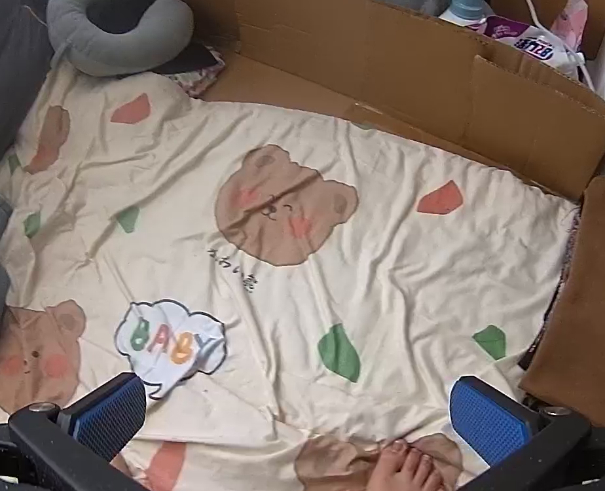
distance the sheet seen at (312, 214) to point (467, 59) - 0.356 m
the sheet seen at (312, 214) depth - 0.768 m
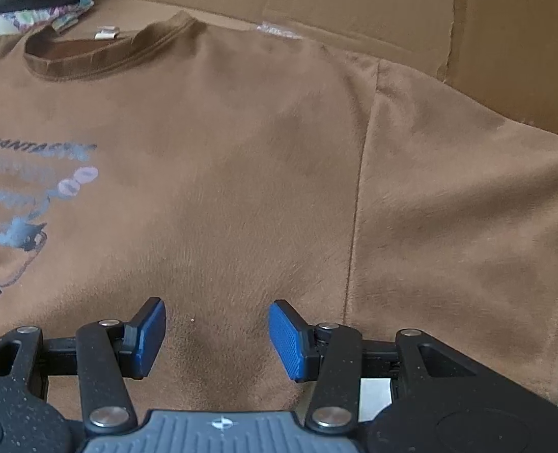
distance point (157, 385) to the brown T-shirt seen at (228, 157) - 0.140 m
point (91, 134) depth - 0.255 m
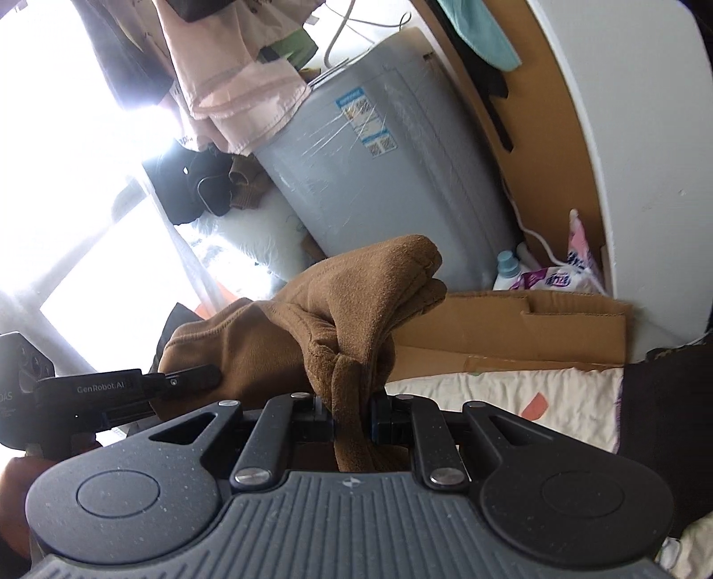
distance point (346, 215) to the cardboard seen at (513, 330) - 0.523 m
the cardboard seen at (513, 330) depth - 0.740 m
